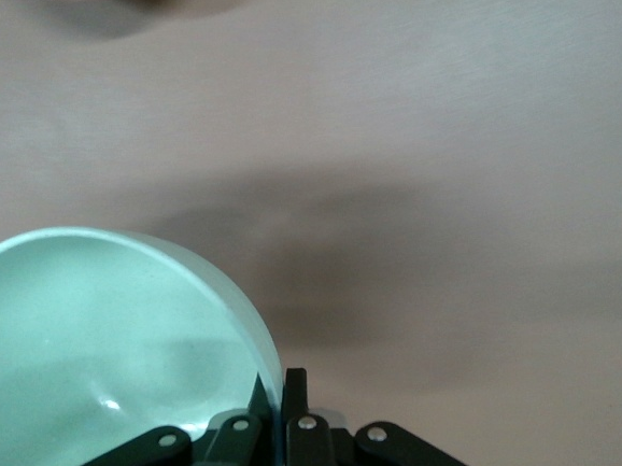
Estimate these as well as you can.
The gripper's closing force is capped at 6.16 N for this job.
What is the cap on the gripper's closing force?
The closing force is capped at 6.16 N.
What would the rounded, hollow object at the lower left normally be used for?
Holding food
Figure out whether point (340, 216) or point (24, 381) is nearer the camera.
Point (24, 381).
Which is farther from the spot the photo was taken from, point (82, 355) or point (523, 100)?
Point (523, 100).
Can you see whether point (104, 129) or the bowl at (94, 354) is farther from the camera?
Point (104, 129).
What's the camera depth reading for point (425, 347)?
0.265 metres.
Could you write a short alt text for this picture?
A black gripper holds the rim of a pale green bowl above a plain, shadowed surface.
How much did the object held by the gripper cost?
The photo can't tell us what it cost.
